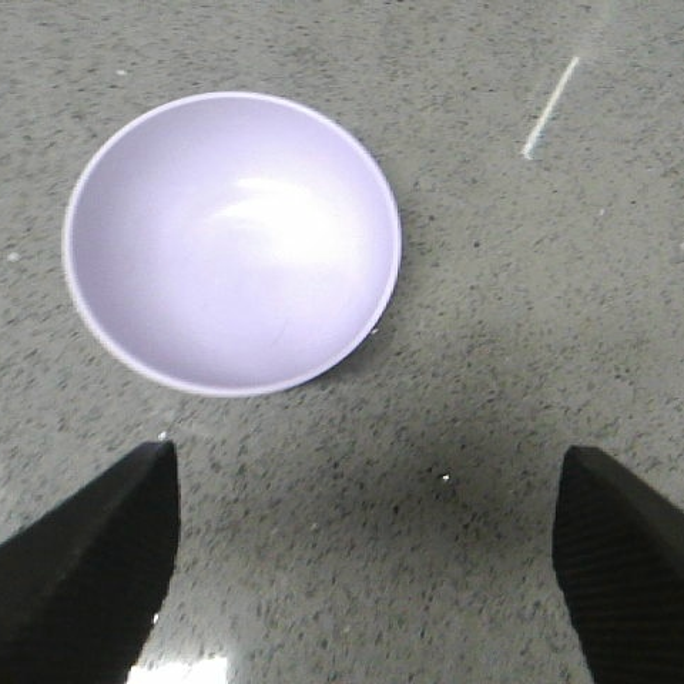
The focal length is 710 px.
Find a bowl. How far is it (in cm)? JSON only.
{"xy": [234, 221], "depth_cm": 33.5}
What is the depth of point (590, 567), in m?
0.107
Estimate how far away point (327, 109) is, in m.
0.378
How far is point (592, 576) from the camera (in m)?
0.106
